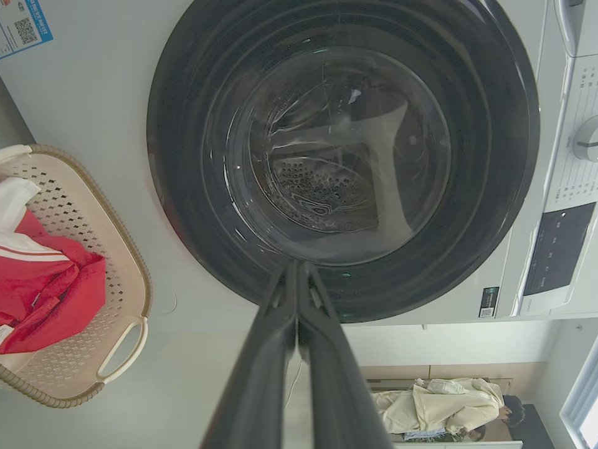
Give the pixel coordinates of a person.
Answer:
[445,405]

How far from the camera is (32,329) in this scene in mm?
336

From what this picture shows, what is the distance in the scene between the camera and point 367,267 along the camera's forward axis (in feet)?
1.423

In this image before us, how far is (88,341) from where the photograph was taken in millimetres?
392

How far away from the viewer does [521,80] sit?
0.283 meters

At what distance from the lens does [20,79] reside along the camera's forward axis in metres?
0.353

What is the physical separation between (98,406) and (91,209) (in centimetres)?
35.8

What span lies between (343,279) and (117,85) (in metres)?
0.373

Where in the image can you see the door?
(339, 156)

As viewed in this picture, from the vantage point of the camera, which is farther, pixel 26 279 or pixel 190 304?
pixel 190 304

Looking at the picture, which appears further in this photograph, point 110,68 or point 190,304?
point 190,304

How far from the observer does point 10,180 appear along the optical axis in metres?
0.346

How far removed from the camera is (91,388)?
0.343 m

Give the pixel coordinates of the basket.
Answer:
(121, 349)

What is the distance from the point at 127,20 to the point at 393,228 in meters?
0.403

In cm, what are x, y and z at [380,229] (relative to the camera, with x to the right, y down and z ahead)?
(11.8, 0.9, 43.6)

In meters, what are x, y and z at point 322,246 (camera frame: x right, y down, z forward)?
(0.036, 0.034, 0.457)

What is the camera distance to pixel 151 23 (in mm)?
311

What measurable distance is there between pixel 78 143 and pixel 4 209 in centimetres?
11.4
